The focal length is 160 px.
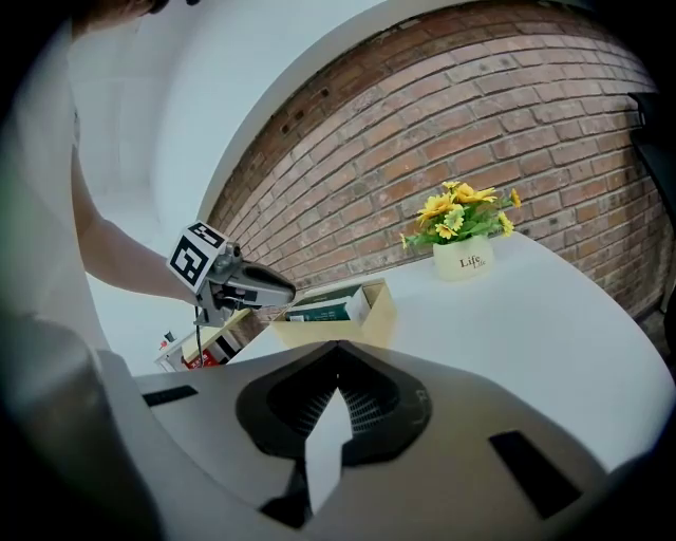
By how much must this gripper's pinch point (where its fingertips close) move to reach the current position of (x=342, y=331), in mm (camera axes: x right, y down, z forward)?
(11, 30, 99)

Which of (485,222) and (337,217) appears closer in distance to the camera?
(485,222)

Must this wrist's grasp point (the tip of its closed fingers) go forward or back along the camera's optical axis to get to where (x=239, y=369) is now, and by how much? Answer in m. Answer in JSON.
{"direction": "back", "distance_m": 0.046}

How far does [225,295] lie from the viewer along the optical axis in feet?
0.673

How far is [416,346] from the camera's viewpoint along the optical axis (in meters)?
0.201

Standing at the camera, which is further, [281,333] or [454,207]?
[281,333]

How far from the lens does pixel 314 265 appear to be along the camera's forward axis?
66.9 centimetres

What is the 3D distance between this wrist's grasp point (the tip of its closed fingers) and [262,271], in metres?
0.224

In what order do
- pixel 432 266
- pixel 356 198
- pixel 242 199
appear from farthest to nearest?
1. pixel 242 199
2. pixel 356 198
3. pixel 432 266

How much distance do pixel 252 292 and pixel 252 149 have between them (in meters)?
0.712

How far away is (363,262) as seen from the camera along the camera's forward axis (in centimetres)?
55.6

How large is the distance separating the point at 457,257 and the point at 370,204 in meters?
0.297

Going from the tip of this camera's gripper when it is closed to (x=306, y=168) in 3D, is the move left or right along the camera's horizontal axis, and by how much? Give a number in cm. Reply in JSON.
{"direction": "left", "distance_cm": 10.9}

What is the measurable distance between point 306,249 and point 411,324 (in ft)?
1.671

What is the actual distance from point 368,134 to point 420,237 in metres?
0.333

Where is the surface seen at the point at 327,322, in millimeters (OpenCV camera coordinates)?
(-17, 75, 215)

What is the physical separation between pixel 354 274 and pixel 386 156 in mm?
401

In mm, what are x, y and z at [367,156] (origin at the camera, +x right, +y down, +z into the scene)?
(79, -325, 406)

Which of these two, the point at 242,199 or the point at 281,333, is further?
the point at 242,199

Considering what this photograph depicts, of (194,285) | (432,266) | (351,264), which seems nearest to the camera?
(194,285)

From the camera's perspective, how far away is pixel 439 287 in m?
0.291

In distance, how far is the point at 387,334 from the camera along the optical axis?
23.1cm

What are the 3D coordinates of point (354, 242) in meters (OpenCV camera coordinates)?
(0.050, -0.090, 0.540)

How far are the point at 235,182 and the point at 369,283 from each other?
86.8 cm

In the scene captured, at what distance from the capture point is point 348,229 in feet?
1.743

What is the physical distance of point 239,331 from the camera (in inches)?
65.30

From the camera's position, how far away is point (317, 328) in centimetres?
23.4
